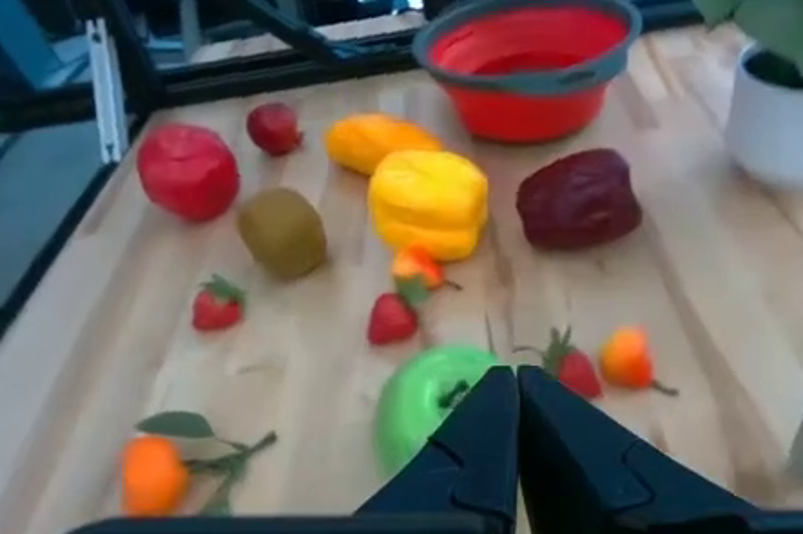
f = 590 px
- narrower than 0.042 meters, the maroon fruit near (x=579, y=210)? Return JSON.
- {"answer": false}
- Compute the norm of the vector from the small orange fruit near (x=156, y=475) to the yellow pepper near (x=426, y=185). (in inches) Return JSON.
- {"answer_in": 9.2}
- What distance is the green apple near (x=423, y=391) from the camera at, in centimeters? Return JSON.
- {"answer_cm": 27.5}
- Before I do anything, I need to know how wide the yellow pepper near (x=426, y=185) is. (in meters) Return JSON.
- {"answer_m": 0.080}
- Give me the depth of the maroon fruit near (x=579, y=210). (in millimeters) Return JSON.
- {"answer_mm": 387}
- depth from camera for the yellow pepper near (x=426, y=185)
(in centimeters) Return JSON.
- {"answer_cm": 40.1}
